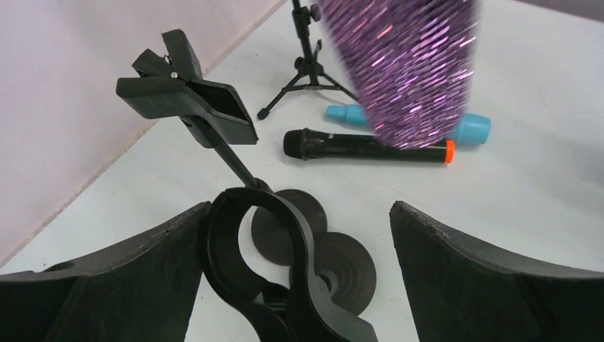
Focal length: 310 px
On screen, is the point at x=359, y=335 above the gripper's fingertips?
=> No.
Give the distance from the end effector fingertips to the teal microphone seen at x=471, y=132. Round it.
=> From the fingertips, the distance to the teal microphone seen at x=471, y=132 comes to 36 cm.
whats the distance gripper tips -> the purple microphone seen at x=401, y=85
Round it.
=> From the end effector fingertips to the purple microphone seen at x=401, y=85 it is 8 cm.
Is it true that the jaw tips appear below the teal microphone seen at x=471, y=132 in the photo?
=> Yes.
